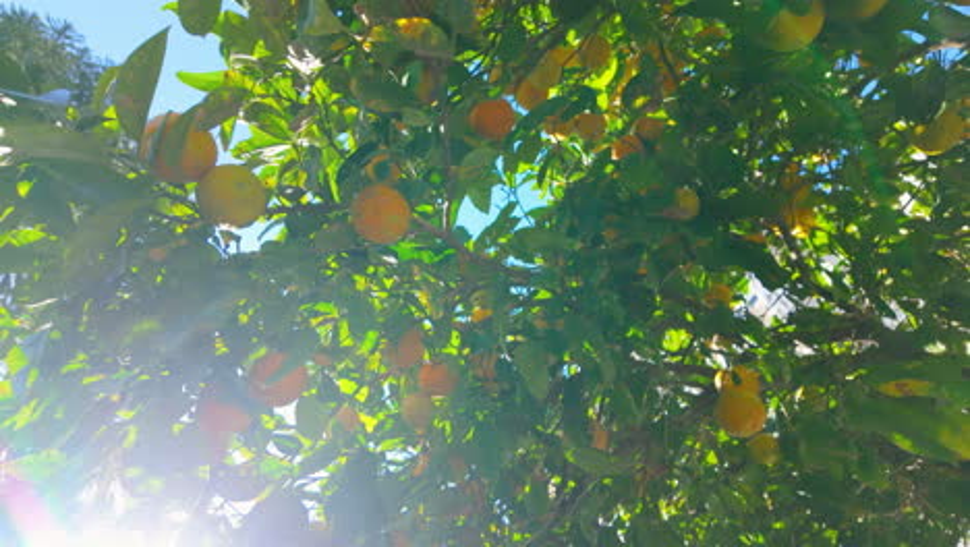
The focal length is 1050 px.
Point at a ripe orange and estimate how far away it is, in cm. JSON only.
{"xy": [187, 154], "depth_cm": 100.6}
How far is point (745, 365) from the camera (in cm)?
132.6
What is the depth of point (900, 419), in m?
1.034
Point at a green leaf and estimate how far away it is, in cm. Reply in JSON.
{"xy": [139, 83], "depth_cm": 87.8}
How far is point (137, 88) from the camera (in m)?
0.878
